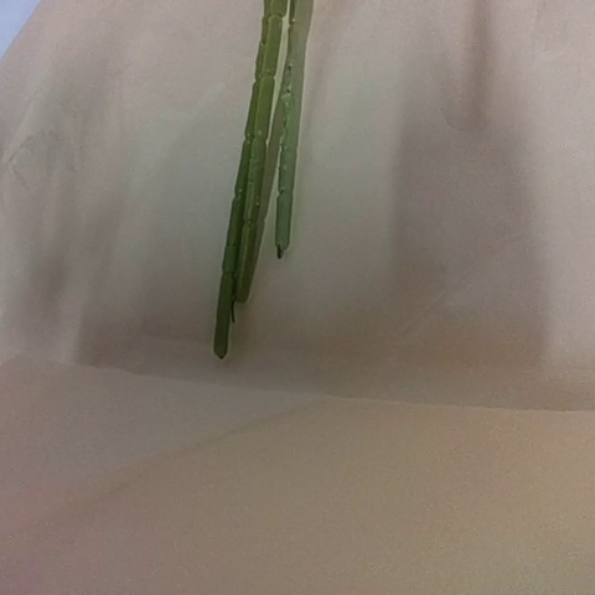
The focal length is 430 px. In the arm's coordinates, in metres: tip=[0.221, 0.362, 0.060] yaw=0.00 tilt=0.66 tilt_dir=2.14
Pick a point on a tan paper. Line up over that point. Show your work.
Tan paper: at (461, 186)
Spot straight below the gripper: (362, 448)
Gap right in the image ≈ 0.039 m
Gap up in the image ≈ 0.096 m
Image right, in the arm's axes = (cos(yaw), sin(yaw)) = (cos(0.00), sin(0.00)) = (1.000, 0.000)
Image up, in the arm's axes = (-sin(yaw), cos(yaw)) = (0.000, 1.000)
Move = gap right · image right + gap up · image up = 0.039 · (1.000, 0.000) + 0.096 · (0.000, 1.000) = (0.039, 0.096) m
Target = tip + move = (0.221, 0.362) + (0.039, 0.096) = (0.260, 0.458) m
Length of the move = √(0.039² + 0.096²) = 0.104 m
Already lined up (within 0.02 m)? 0.104 ≥ 0.02, so no
